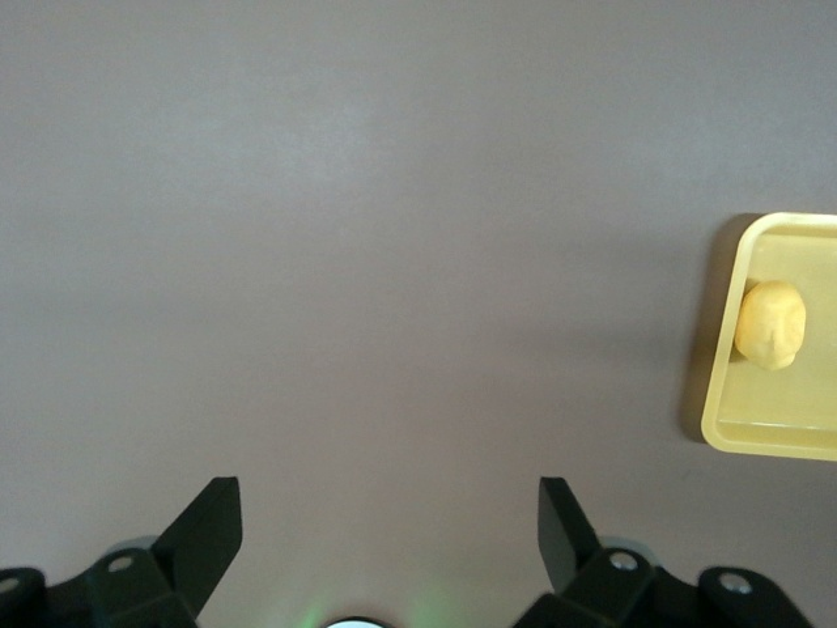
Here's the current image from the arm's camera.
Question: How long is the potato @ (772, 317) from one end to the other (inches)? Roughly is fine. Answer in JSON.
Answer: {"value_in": 3}

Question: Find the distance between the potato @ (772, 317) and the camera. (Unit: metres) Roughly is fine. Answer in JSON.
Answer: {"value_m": 0.50}

